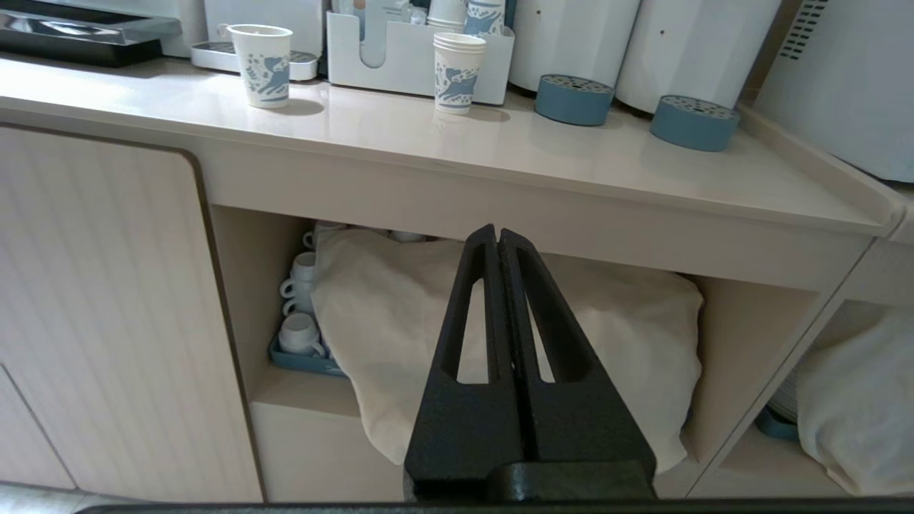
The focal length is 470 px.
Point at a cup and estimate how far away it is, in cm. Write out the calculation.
Position in the image: (458, 47)
Endpoints: (435, 73), (478, 73)
Size in the image = 478 - 435 = 43 px
True size ≈ 6.0 cm
Depth = focal length × true size / size in the image = 470 × 6.0 / 43 = 65.6 cm
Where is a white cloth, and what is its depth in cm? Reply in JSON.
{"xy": [382, 279], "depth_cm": 83.2}
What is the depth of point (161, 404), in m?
0.809
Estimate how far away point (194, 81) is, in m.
0.661
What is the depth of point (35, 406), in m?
0.841
